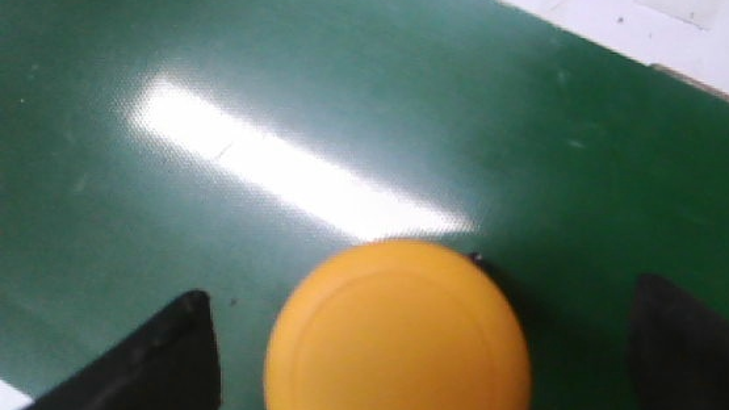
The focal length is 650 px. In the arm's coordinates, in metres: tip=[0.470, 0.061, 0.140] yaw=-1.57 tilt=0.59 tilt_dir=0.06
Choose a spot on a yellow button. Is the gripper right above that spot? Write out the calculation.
Yellow button: at (397, 363)
Going straight down, the gripper lands at: (432, 334)
Offset right in the picture ≈ -0.006 m
Offset up in the picture ≈ -0.004 m
Picture right, in the arm's axes = (cos(yaw), sin(yaw)) = (cos(-1.57), sin(-1.57)) = (0.001, -1.000)
Picture up, in the arm's axes = (-sin(yaw), cos(yaw)) = (1.000, 0.001)
Move = offset right × picture right + offset up × picture up = -0.006 × (0.001, -1.000) + (-0.004) × (1.000, 0.001) = (-0.004, 0.006) m
Target = tip + move = (0.470, 0.061) + (-0.004, 0.006) = (0.466, 0.067) m
Distance to move = √((-0.004)² + 0.006²) = 0.007 m
Lined up (within 0.02 m)? 0.007 < 0.02, so yes
